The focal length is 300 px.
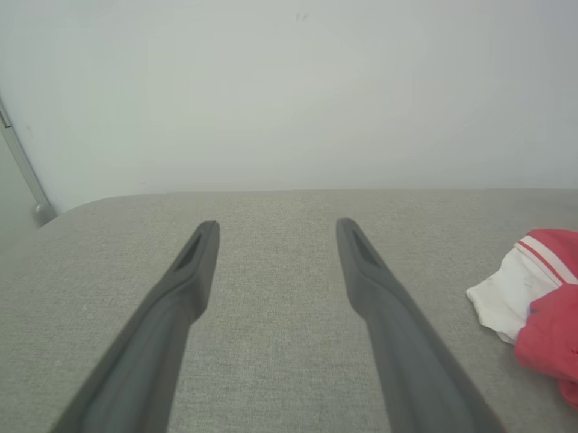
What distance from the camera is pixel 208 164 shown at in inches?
26.11

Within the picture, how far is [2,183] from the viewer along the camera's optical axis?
630mm

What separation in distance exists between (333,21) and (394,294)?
568 millimetres

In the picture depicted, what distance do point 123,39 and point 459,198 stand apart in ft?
2.144

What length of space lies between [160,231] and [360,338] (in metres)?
0.272

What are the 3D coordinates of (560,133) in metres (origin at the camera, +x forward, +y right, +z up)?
(0.571, 0.558, 0.171)

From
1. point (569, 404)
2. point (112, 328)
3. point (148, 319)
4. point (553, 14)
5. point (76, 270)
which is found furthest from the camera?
point (553, 14)

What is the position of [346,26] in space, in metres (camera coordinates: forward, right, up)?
(0.506, 0.102, 0.339)

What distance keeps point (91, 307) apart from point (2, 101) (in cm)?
65.9

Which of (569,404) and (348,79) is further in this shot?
(348,79)

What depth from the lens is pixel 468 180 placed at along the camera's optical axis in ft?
2.098

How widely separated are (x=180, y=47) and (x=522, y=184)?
77.2 centimetres

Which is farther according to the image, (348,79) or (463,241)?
(348,79)

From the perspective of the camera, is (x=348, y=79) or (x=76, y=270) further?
(x=348, y=79)

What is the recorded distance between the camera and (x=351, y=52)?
0.526 m

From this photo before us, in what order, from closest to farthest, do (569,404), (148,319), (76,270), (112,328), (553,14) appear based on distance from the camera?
(148,319) < (569,404) < (112,328) < (76,270) < (553,14)

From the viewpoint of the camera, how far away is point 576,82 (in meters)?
0.520

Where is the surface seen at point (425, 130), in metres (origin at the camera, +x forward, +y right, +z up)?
(0.589, 0.279, 0.177)

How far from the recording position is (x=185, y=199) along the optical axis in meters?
0.466

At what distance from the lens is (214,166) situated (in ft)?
2.182

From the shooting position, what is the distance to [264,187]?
2.237ft

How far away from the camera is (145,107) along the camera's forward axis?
1.983 feet

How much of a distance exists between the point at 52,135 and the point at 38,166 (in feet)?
0.339
